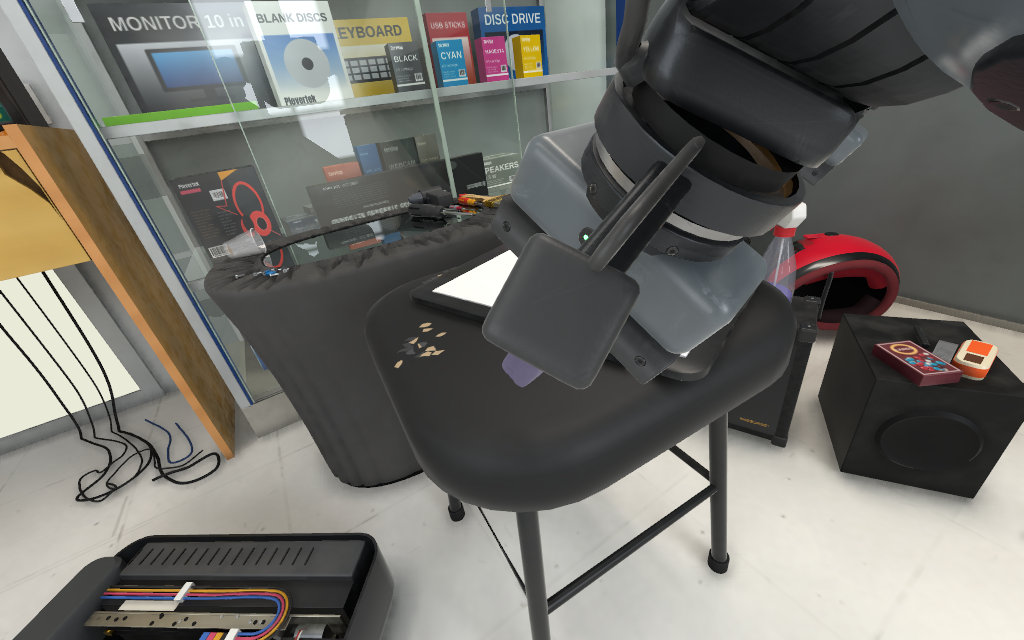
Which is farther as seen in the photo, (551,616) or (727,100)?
(551,616)

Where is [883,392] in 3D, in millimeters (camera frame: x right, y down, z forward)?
(578, 113, 615)

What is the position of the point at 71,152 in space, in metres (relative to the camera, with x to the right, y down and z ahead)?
(-0.855, -0.325, 0.767)

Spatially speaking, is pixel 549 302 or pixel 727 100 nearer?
pixel 549 302

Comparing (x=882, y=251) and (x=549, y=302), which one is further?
(x=882, y=251)

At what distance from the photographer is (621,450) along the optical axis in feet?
0.913

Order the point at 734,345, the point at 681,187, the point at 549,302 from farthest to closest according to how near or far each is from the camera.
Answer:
the point at 734,345
the point at 681,187
the point at 549,302

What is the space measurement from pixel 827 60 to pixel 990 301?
1472 millimetres

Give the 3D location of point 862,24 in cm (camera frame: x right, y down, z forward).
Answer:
(7.0, -5.9, 7.9)

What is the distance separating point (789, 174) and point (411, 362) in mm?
319

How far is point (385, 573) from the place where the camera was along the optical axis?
588 mm

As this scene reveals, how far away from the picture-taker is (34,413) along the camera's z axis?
3.608ft

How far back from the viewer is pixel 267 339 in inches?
24.39

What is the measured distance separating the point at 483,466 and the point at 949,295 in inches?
57.28

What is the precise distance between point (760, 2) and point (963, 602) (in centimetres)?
83.5

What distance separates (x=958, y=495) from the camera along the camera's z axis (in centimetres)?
64.4

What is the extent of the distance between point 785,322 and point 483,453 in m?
0.292

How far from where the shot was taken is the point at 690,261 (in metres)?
0.129

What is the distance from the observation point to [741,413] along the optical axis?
79.2 centimetres

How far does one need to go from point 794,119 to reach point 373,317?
43.8 centimetres

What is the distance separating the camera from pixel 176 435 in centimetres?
106.0

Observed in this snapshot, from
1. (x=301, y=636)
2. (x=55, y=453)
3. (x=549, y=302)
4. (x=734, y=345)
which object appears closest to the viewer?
(x=549, y=302)

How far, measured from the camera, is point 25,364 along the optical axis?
1.057 m
